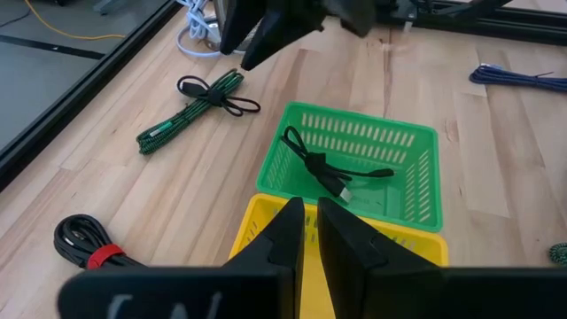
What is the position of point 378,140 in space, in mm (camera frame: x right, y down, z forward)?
(98, -23, 302)

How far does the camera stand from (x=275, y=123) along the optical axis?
360mm

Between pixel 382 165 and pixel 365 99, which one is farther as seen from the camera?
pixel 365 99

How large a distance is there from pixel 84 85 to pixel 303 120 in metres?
0.30

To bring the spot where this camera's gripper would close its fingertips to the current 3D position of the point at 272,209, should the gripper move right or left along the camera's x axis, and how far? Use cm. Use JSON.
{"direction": "left", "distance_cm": 2.1}

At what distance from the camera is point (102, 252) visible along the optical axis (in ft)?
0.78

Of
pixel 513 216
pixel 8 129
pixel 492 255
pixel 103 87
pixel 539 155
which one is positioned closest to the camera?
pixel 492 255

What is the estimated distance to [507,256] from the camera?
0.26m

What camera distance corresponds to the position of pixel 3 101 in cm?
161.3

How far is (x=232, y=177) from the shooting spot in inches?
12.30

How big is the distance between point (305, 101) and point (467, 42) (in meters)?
0.31

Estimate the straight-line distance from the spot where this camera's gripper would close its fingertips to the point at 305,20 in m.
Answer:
0.20

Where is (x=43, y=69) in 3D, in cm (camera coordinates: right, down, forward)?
(-152.3, -58.2, 178.5)

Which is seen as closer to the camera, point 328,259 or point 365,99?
point 328,259

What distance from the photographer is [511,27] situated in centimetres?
47.0

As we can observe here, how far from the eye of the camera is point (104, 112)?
1.219 feet

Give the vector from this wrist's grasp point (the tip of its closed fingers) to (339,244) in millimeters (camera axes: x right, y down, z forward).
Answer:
(4, 3, -33)

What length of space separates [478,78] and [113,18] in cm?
256.4

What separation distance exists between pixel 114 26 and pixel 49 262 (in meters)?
2.38

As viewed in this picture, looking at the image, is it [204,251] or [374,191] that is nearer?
[204,251]

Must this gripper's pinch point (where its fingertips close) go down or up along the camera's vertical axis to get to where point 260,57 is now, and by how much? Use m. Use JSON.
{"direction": "up", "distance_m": 0.114}

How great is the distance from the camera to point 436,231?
0.717ft

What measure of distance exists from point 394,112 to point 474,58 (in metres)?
0.20

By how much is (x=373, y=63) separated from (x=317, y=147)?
19.9 centimetres

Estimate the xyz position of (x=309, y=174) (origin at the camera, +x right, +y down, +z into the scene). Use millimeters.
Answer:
(26, 13, 316)

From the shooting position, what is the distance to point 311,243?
10.41 inches

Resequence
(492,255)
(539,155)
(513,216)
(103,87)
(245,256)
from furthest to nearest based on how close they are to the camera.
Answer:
(103,87) > (539,155) > (513,216) > (492,255) > (245,256)
